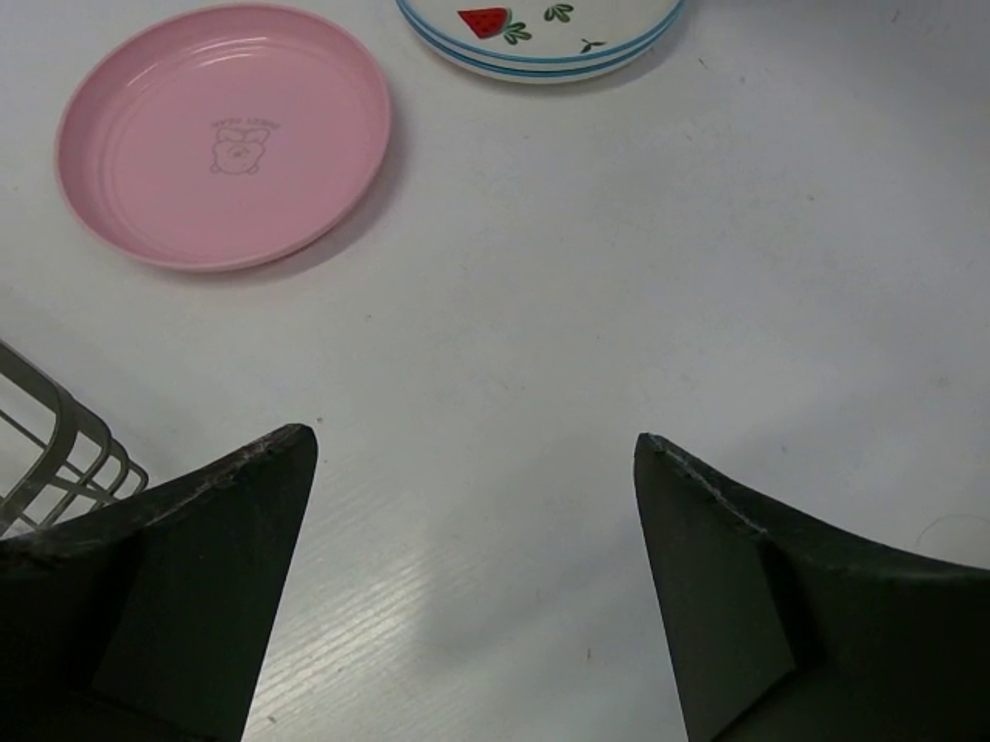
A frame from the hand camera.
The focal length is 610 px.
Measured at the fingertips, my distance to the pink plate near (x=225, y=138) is 33.1 cm.
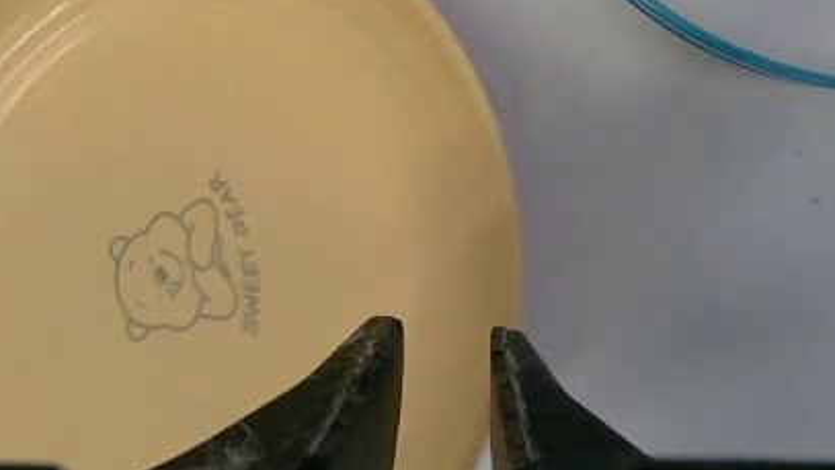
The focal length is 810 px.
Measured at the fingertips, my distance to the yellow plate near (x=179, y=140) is 12.6 cm.
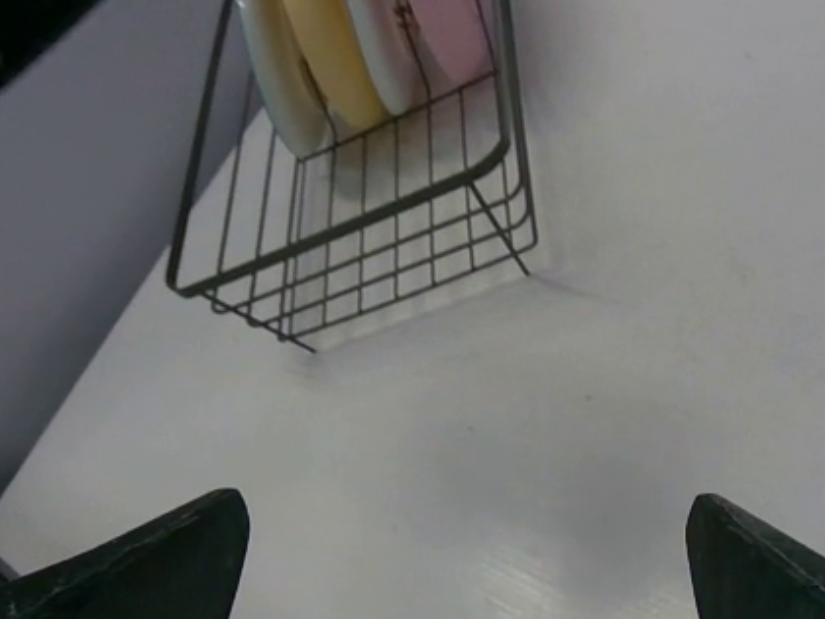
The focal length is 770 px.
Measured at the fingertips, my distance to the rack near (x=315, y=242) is 36.3 cm.
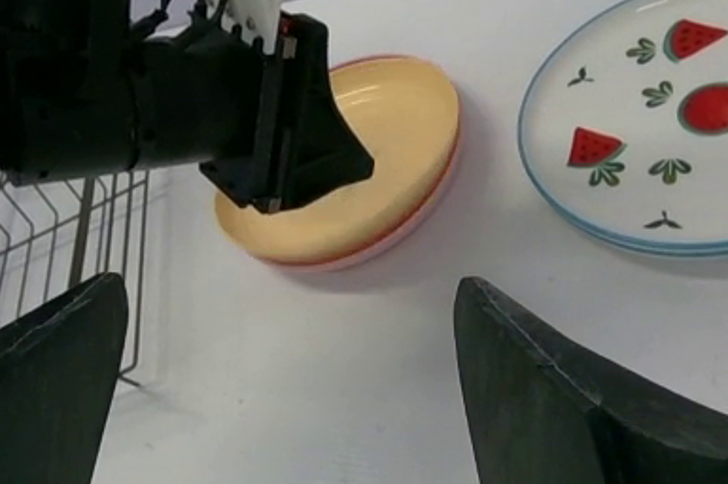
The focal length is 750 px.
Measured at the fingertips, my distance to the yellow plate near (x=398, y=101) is 44.9 cm.
